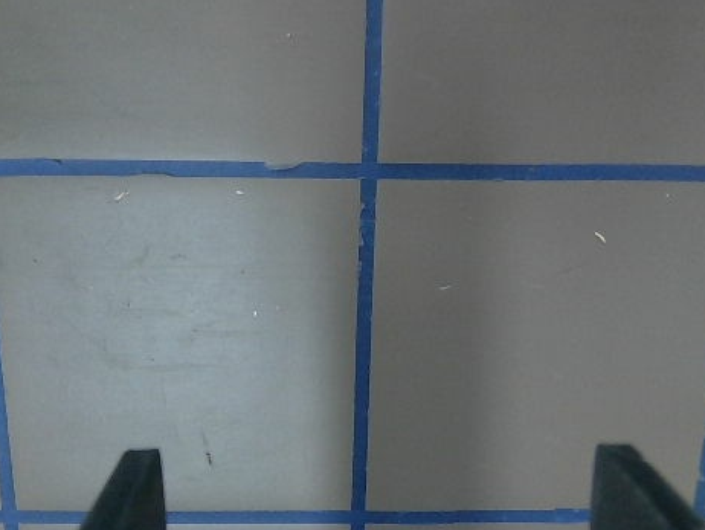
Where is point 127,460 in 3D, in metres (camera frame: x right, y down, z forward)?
(-0.043, 0.038, 0.135)

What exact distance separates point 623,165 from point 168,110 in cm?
28.0

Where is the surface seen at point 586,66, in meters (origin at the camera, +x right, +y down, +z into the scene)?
(0.139, -0.118, 0.435)

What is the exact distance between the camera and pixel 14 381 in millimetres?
457

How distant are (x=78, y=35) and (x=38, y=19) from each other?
2.4 cm

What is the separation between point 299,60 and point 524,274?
0.193 meters

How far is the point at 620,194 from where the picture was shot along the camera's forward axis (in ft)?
1.486

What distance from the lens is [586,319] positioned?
1.542 ft

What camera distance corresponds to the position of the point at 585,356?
0.476m

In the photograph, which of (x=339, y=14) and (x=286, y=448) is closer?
(x=339, y=14)

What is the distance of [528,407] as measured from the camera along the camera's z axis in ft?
1.579

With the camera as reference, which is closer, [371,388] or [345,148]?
[345,148]

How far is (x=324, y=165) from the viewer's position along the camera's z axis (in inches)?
17.28

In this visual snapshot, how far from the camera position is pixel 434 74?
43.1 centimetres

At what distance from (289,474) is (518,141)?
0.868 feet

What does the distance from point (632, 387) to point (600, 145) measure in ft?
0.534

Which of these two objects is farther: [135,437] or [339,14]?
[135,437]

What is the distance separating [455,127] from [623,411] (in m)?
0.224

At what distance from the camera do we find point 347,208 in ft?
1.462

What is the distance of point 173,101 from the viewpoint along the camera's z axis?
16.75 inches

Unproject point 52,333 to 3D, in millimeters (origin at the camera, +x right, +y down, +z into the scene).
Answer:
(-193, 44, 452)
